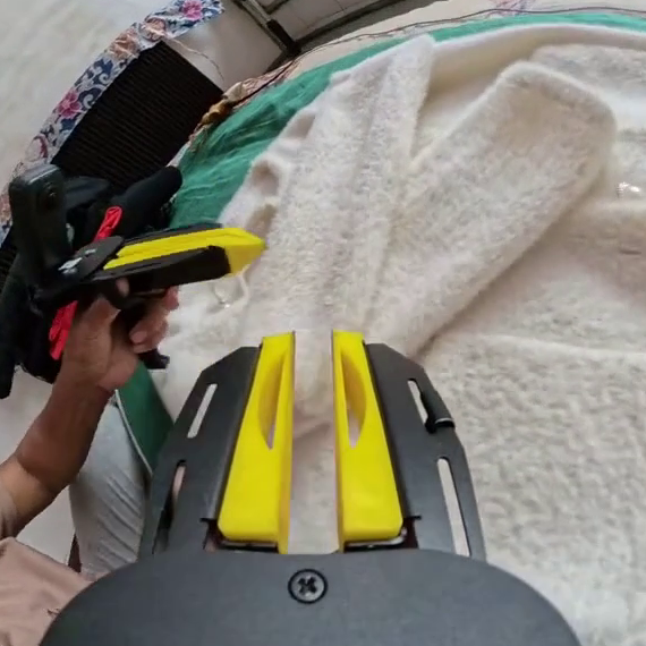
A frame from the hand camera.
As for point (290, 88) and point (520, 394), the farther away is point (290, 88).
From point (535, 306) to point (561, 286) it is 19 mm.
Point (234, 487) and point (535, 306) differ in depth, and the closer of them is point (234, 487).
In the real scene, point (324, 444) and point (234, 487) are separated by 146 mm, point to point.
Point (172, 209) and point (561, 286) differ in depth, and the closer of them is point (561, 286).
From where the picture was taken, point (324, 444) is about 202 mm away.
